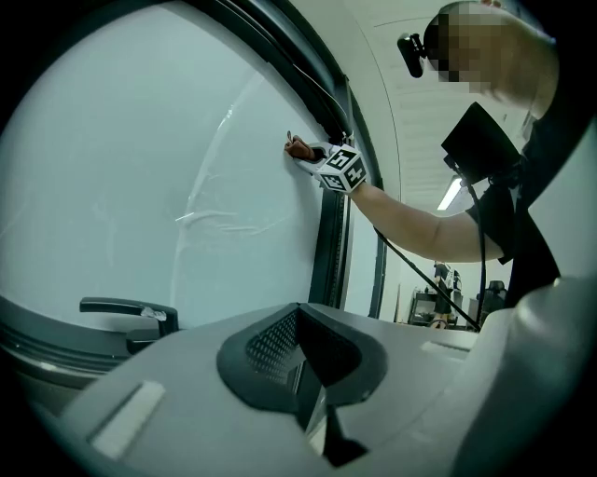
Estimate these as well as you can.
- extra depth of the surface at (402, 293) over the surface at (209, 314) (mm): 2335
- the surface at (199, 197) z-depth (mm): 201
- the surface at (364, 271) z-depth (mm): 1185
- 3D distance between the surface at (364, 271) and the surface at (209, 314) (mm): 1243
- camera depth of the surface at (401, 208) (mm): 287
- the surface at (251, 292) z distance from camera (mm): 283
